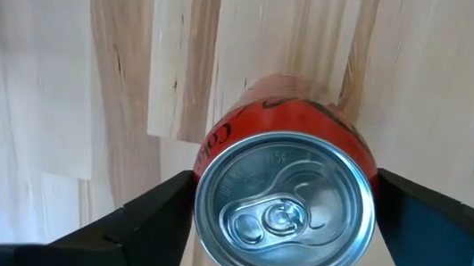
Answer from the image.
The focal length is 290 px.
The gap between the jaw tips and the canned beverage at column 286, row 166 is about 0.027 metres.
